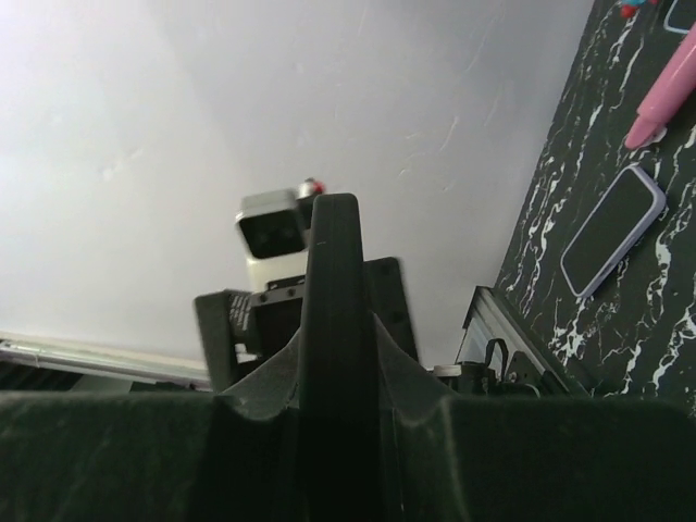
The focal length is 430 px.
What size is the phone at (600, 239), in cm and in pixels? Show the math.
True size ≈ 15.4 cm
Opposite edges: (567, 281), (650, 179)
Apparent size = √((650 − 567)² + (281 − 179)²) = 132 px
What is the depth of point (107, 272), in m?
0.812
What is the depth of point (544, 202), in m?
0.651
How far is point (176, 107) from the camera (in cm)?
70.4
